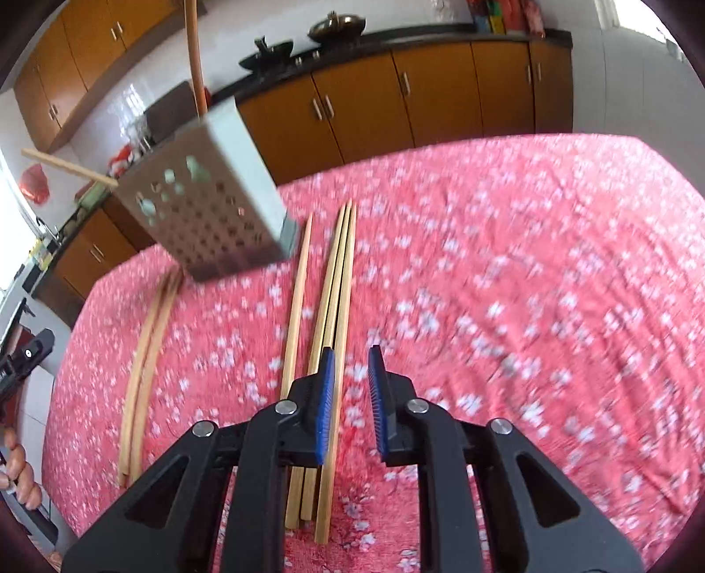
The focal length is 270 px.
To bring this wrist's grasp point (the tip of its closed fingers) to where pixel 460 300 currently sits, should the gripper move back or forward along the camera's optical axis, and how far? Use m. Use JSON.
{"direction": "forward", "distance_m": 0.036}

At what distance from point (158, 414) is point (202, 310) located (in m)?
0.109

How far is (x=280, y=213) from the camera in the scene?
0.238 meters

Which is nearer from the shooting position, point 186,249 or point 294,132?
point 186,249

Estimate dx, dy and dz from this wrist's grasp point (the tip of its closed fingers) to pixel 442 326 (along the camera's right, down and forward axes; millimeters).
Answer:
(54, -12, 29)

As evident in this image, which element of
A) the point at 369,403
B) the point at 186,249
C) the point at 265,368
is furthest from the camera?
the point at 186,249

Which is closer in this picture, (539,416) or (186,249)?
(539,416)

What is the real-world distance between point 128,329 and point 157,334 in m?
0.094

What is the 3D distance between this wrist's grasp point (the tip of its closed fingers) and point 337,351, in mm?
36

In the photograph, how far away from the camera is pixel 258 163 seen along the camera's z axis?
0.670 feet

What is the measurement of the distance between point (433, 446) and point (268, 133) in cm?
138.4

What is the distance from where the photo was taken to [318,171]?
132.3 centimetres

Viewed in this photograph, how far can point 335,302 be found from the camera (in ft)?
0.615

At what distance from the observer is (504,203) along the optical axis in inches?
8.32

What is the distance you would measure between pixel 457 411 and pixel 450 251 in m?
0.116

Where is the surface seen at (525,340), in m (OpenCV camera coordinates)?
(0.101, 0.031, 0.133)

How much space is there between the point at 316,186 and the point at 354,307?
0.634ft

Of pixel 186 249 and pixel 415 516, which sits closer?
pixel 415 516

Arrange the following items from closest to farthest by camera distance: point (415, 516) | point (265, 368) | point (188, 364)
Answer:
point (415, 516), point (265, 368), point (188, 364)

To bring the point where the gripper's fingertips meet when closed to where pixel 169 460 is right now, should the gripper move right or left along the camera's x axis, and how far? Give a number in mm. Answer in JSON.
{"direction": "left", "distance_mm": 51}

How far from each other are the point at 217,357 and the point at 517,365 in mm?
210

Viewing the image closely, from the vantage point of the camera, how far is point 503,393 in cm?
12.0

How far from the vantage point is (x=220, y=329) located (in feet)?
0.693

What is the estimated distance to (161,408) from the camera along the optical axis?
173 mm

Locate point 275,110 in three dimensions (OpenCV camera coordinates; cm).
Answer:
(-35.6, -81.8, 104.2)

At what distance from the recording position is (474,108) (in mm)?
1091

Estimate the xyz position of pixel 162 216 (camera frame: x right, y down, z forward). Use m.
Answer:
(-0.169, -0.063, 0.195)
